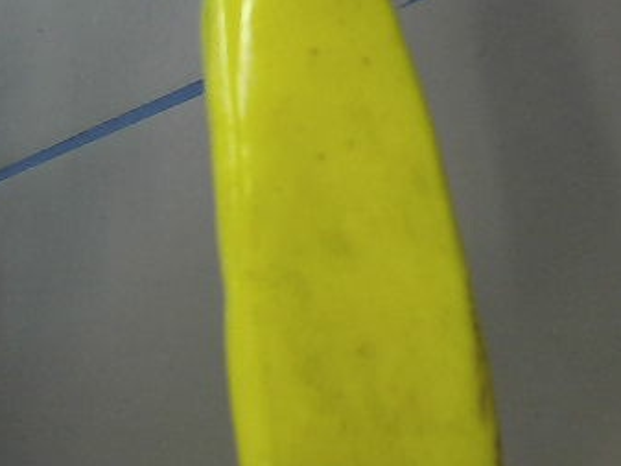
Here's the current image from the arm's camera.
Pixel (474, 59) sits thirty-seven centimetres from the camera.
A string stretched from pixel (481, 194) to pixel (419, 437) would measure twenty-five centimetres.
A straight line from pixel (454, 407) to pixel (474, 59) would be twenty-seven centimetres long.
Measured point to point, pixel (277, 209) and pixel (566, 185) are twenty-three centimetres apart.
